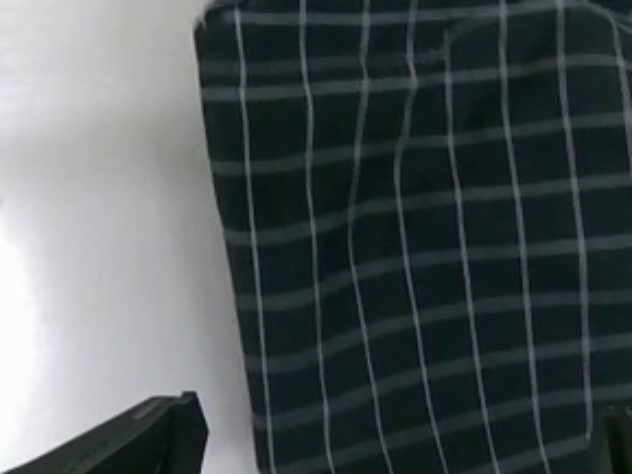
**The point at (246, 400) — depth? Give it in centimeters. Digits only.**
24.2

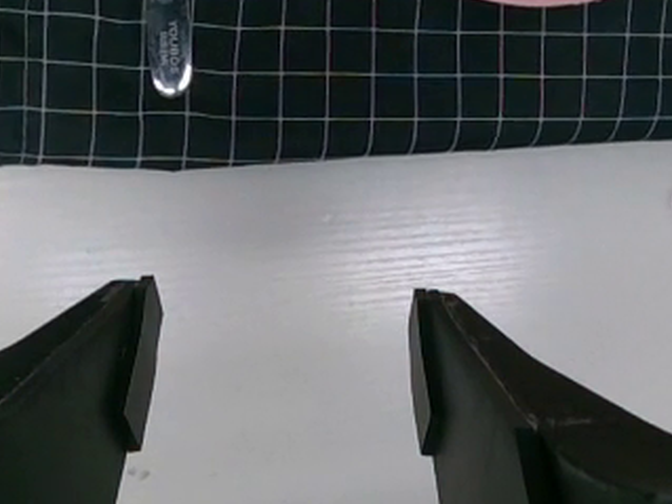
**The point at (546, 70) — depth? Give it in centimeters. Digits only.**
32.1

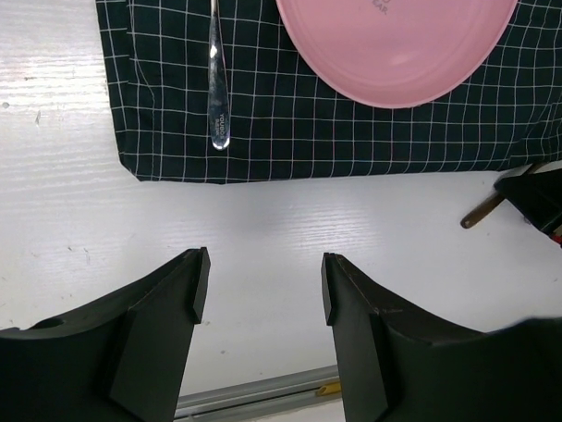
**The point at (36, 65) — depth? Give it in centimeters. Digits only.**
23.8

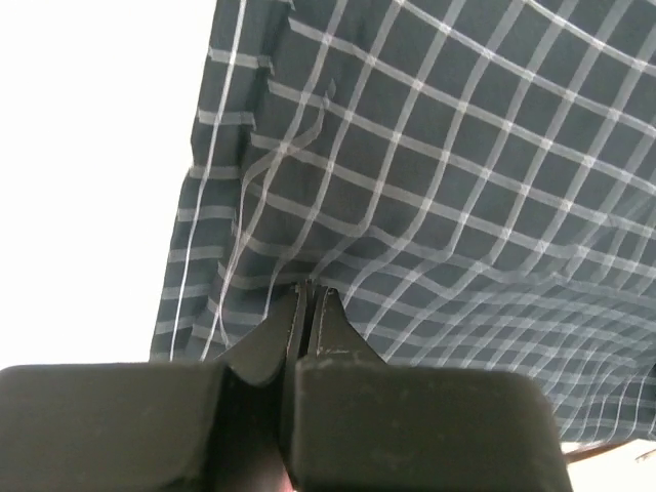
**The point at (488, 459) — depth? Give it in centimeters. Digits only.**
3.0

